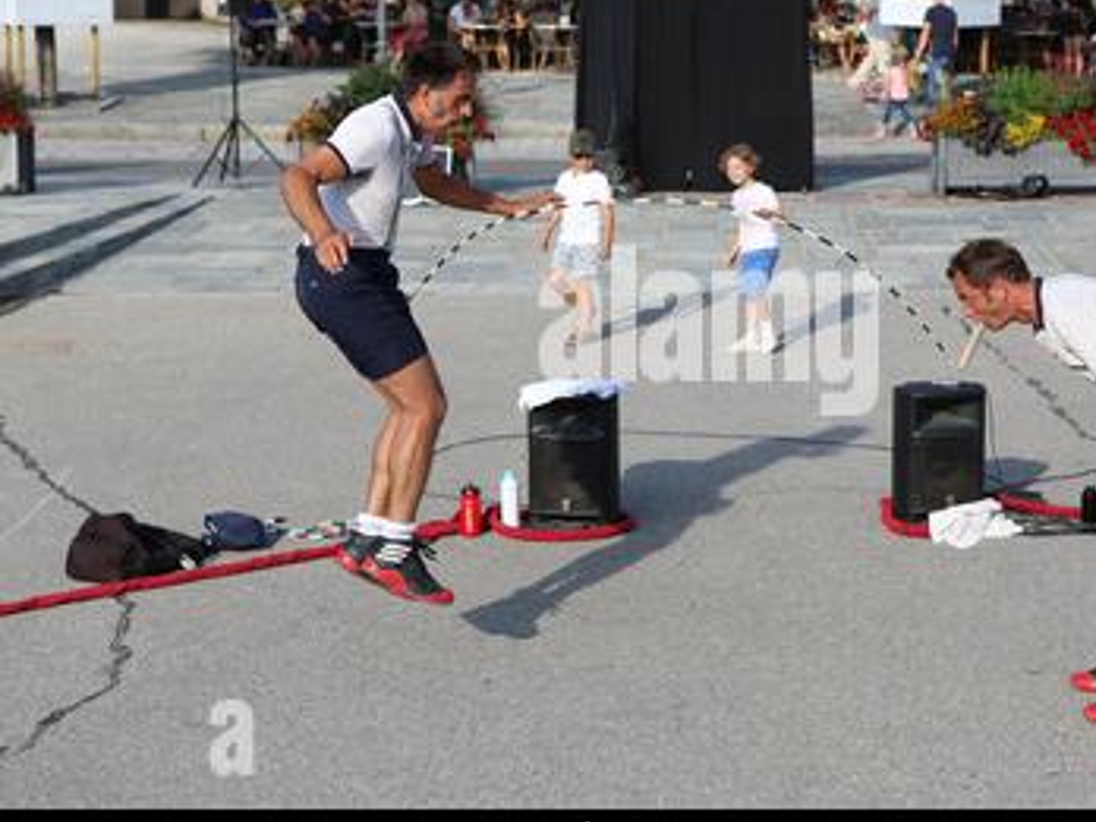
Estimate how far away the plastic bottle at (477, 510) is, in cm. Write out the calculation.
Opposite edges: (473, 485), (479, 535)
Actual size ≈ 20.6 cm
Size in the image = √((479 - 473)² + (535 - 485)²) = 50 px
Focal length ≈ 2290 px
Distance = focal length × actual size / size in the image = 2290 × 20.6 / 50 = 943.5 cm
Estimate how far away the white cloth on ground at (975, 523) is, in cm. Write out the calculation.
Opposite edges: (929, 539), (1014, 519)
Actual size ≈ 34.4 cm
Size in the image = √((1014 - 929)² + (539 - 519)²) = 87 px
Distance = focal length × actual size / size in the image = 2290 × 34.4 / 87 = 905.5 cm
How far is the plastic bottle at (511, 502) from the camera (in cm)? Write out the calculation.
Opposite edges: (507, 469), (511, 529)
Actual size ≈ 24.2 cm
Size in the image = √((511 - 507)² + (529 - 469)²) = 60 px
Distance = focal length × actual size / size in the image = 2290 × 24.2 / 60 = 923.6 cm
